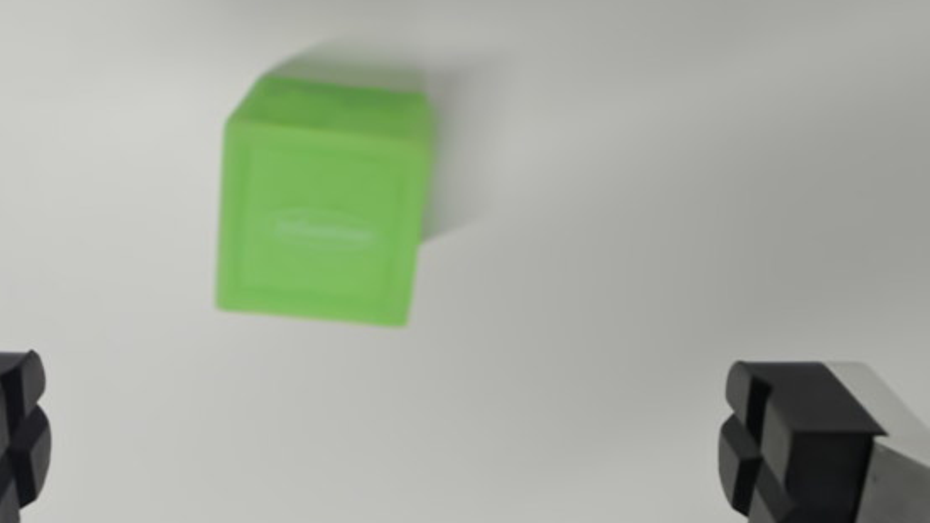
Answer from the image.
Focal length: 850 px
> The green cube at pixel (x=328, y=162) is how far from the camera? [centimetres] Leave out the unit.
21.9
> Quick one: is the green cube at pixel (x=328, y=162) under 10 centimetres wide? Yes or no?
Yes
